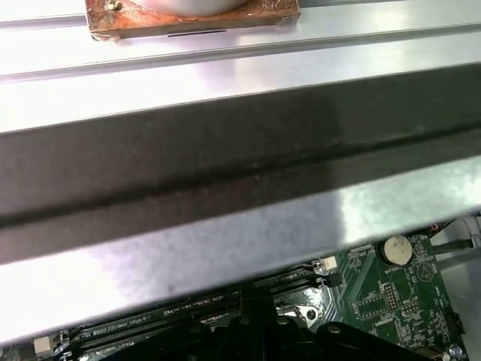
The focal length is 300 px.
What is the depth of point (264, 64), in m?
0.224
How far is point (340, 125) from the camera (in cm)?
3.3
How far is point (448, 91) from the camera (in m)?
0.036
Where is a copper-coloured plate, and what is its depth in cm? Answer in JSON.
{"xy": [129, 20], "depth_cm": 20.6}
